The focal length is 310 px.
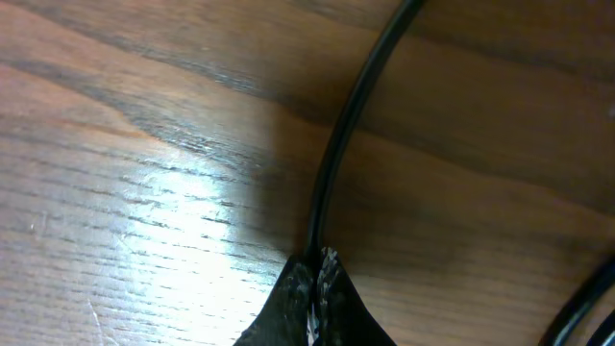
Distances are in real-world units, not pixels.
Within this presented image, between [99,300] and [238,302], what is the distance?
4.5 centimetres

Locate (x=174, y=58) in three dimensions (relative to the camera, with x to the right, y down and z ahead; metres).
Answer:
(-0.034, -0.029, 0.081)

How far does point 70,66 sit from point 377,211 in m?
0.09

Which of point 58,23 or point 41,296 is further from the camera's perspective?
point 41,296

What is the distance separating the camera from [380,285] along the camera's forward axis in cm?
10.0

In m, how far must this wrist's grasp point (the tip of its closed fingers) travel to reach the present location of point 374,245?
0.03

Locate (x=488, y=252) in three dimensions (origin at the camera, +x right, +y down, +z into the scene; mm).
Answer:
(58, 25, 97)

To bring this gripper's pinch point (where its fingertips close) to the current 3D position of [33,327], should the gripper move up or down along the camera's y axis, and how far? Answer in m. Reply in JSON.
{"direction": "down", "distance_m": 0.017}

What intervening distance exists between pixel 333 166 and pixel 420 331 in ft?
0.22

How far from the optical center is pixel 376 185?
0.296 feet

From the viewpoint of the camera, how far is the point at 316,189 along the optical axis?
90 millimetres

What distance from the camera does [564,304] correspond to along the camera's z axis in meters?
0.10

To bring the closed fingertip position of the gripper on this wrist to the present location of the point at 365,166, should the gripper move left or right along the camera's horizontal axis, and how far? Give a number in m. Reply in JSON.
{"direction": "right", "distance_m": 0.018}

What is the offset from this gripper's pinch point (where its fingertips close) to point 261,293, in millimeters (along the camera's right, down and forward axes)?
(-14, 4, 6)

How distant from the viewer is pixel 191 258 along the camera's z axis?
97 millimetres

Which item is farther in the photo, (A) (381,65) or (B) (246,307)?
(B) (246,307)

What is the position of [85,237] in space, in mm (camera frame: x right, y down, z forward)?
(-67, 20, 94)

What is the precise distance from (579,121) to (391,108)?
5.3 cm

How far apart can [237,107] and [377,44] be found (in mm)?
40

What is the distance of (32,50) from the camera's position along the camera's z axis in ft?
0.26

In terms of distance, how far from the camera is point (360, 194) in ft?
0.30

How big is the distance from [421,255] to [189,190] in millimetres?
73

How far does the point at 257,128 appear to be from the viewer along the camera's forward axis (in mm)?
86

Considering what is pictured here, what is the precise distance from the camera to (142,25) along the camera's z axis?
0.257ft
